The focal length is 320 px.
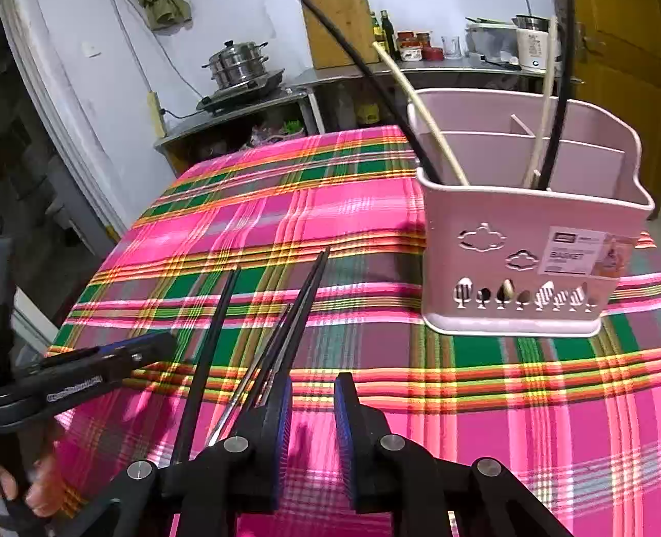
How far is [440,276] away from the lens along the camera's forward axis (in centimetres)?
18.4

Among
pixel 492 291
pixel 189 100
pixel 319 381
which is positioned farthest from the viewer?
pixel 189 100

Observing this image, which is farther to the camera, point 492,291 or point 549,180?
point 492,291

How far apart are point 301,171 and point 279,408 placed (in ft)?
1.301

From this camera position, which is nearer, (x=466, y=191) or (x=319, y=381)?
(x=466, y=191)

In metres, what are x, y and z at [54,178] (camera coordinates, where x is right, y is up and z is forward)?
(-1.675, 0.631, 1.346)

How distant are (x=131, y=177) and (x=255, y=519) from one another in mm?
1406

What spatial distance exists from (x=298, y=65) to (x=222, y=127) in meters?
0.513

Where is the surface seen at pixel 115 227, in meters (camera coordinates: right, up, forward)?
(-0.980, 0.217, 1.214)

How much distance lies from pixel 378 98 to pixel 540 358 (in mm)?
1448

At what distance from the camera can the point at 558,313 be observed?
0.174 metres

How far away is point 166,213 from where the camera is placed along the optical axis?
478mm

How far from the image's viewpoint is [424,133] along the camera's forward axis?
16.2cm

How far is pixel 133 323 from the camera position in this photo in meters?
0.291

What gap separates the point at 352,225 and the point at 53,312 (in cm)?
257.7

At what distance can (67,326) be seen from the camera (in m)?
0.321

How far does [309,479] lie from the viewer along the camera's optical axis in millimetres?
153

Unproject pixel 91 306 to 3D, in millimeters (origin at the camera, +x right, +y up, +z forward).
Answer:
(-325, -42, 340)

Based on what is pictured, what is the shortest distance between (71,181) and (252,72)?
3.965ft

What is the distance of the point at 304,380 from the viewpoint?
204mm

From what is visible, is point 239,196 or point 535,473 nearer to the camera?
point 535,473

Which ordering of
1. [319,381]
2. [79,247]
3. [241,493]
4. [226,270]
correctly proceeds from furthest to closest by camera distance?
[79,247] → [226,270] → [319,381] → [241,493]

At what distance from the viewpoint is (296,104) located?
115.6cm
